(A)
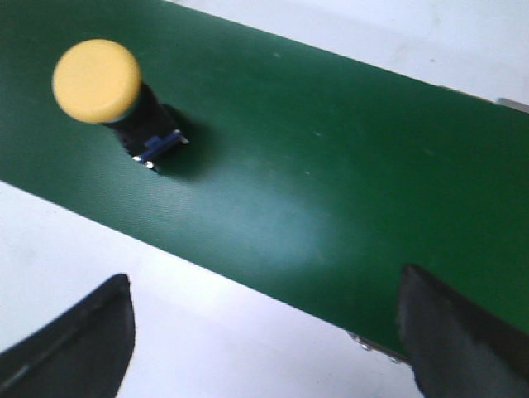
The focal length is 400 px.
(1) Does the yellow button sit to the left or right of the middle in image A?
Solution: left
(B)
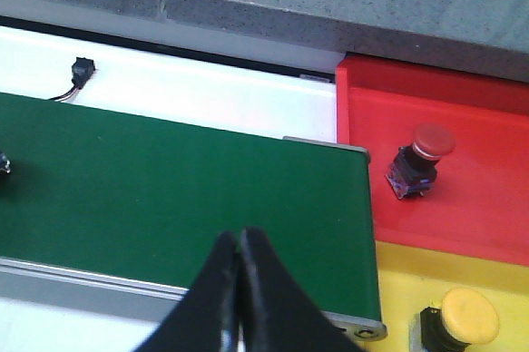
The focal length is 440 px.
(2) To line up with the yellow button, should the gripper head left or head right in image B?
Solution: right
